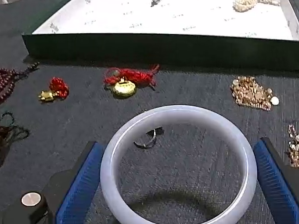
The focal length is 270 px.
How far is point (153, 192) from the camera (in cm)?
16.3
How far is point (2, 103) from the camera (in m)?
0.244
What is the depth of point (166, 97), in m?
0.238
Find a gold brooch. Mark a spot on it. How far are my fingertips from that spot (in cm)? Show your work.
Where the fingertips would meet: pixel (180, 151), depth ≈ 12.9 cm
Gold brooch: pixel (252, 94), depth ≈ 22.7 cm
Ahead = object depth - fingertip depth = 22.7 - 12.9 = 9.8 cm
Right of the fingertips ≈ 6.2 cm
Down from the fingertips ≈ -2.2 cm
Straight-line distance = √(ahead² + right² + down²) = √(9.8² + 6.2² + (-2.2)²) = 11.8 cm
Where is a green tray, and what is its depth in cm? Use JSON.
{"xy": [166, 48], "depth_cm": 26.6}
